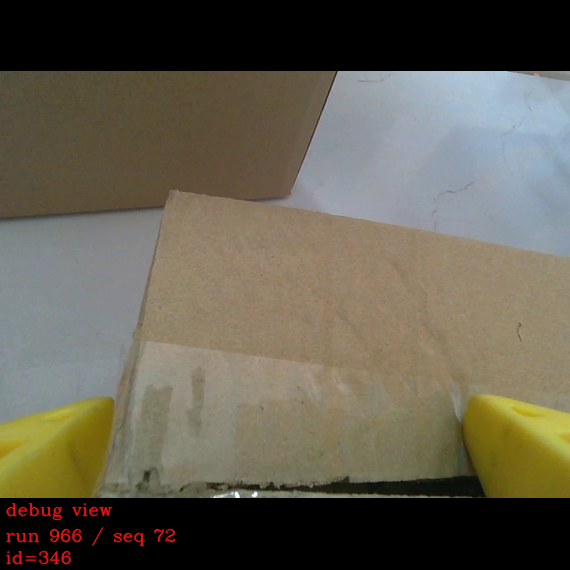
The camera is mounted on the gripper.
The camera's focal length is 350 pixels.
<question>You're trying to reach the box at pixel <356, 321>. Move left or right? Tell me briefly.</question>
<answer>It's right for the box at pixel <356, 321>.</answer>
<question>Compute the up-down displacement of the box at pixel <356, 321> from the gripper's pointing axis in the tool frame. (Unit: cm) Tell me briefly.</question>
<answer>2 centimetres up in the wrist view.</answer>
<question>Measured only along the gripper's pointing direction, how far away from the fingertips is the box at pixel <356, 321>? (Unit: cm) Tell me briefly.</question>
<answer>I'd say 2 centimetres.</answer>
